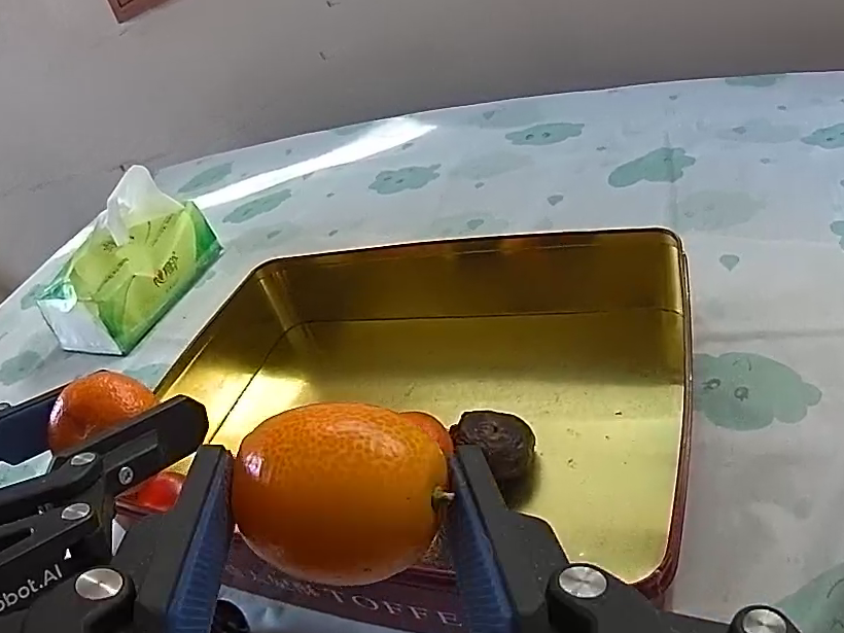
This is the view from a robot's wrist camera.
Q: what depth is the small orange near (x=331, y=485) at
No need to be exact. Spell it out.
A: Ten centimetres
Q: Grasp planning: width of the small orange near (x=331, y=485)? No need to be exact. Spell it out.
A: Four centimetres
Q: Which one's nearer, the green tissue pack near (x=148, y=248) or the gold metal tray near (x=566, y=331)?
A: The gold metal tray
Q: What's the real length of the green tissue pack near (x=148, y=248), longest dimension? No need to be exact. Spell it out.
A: Fifteen centimetres
